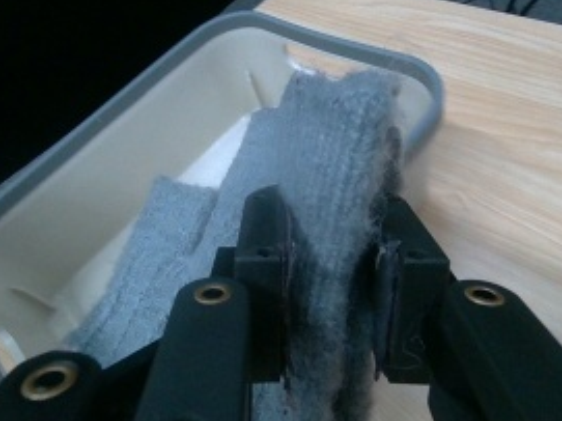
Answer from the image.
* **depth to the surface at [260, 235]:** 83 millimetres
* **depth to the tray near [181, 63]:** 327 millimetres
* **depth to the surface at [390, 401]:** 237 millimetres
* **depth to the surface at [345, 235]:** 90 millimetres
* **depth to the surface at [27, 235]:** 298 millimetres
